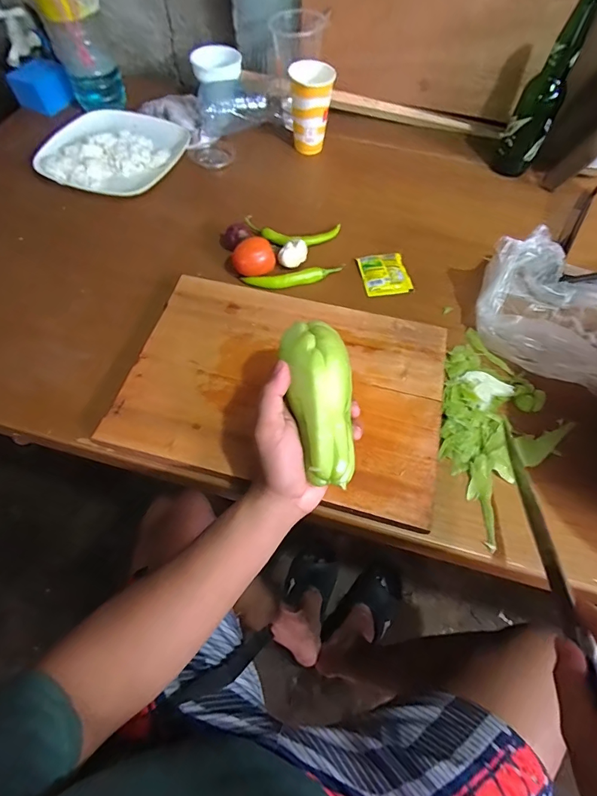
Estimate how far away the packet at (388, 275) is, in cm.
58.0
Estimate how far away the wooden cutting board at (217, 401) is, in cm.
46.4
